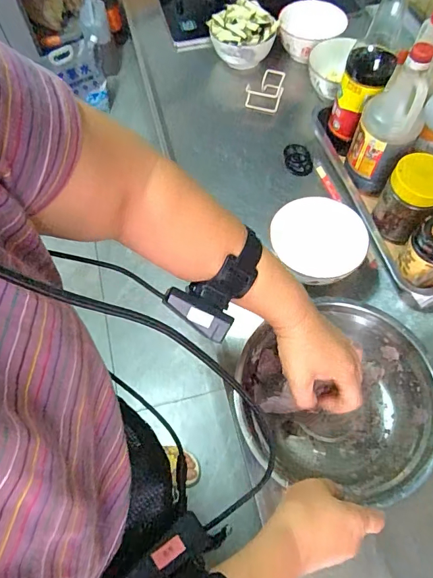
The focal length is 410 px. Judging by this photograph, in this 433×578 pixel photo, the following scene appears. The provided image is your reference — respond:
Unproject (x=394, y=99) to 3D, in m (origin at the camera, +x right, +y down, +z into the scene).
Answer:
(0.242, -0.256, 0.557)

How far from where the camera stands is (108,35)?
2.125 m

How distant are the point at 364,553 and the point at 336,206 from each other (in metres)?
0.439

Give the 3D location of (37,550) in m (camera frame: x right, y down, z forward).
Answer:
(-0.087, 0.127, 0.203)

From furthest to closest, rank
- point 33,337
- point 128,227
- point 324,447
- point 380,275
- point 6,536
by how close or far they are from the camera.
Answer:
point 380,275 > point 324,447 > point 128,227 > point 33,337 > point 6,536

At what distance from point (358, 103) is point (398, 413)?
454 mm

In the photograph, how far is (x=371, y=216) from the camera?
640 mm

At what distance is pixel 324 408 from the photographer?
1.454 feet

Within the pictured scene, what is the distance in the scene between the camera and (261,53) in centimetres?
82.4

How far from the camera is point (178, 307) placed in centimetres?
39.4

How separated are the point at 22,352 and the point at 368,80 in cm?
61.3

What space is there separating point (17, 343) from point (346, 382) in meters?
0.320

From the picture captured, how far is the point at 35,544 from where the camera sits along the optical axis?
202 mm

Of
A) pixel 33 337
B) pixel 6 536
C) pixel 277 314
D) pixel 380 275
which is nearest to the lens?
pixel 6 536

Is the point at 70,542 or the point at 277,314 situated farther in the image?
the point at 277,314

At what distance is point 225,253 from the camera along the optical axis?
373 mm

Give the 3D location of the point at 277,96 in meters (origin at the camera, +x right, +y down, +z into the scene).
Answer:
(0.119, -0.374, 0.799)

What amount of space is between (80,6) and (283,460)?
2.314m

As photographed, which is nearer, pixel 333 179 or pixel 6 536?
pixel 6 536

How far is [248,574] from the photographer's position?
0.310 metres

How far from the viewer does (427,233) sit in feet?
1.780

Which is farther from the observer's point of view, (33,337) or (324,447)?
(324,447)

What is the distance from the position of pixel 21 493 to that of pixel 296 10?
3.317 feet
